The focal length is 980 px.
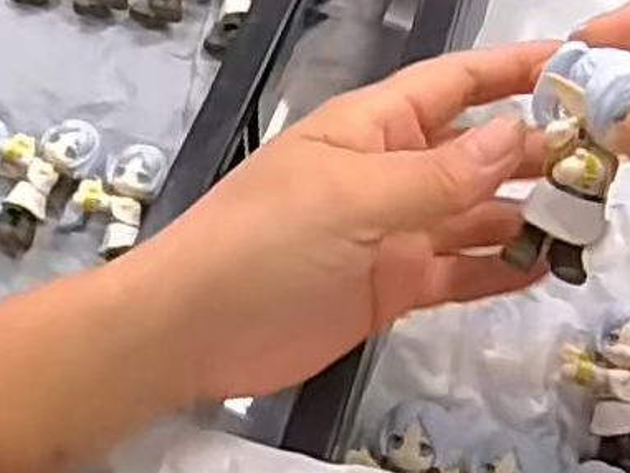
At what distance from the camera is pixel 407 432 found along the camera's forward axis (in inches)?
13.36

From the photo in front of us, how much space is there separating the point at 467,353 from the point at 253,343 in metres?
0.151

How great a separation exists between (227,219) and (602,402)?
7.41 inches

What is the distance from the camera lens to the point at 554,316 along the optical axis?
15.09 inches

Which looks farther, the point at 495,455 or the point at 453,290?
the point at 495,455

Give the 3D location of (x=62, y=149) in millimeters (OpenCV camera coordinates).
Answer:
(-107, -37, 414)

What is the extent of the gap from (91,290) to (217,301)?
0.107 feet

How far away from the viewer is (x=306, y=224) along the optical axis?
23.8 centimetres

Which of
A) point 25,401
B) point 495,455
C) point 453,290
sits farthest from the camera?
point 495,455

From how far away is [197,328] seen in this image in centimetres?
24.0

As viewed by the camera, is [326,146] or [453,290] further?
[453,290]

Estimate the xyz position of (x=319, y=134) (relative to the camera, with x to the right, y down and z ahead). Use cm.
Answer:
(0.1, -2.6, 25.2)

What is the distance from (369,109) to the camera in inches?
10.34

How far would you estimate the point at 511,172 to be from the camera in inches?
10.22

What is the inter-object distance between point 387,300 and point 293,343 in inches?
1.49

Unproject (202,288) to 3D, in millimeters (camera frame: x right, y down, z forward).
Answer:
(-27, 12, 235)

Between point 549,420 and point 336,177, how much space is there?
0.174 meters

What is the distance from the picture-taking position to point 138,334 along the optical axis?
23.8 cm

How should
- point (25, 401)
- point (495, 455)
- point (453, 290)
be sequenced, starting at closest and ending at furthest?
point (25, 401)
point (453, 290)
point (495, 455)

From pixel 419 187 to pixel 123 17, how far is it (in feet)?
0.886

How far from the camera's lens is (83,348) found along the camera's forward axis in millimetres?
239

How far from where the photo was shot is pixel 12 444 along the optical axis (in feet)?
0.781
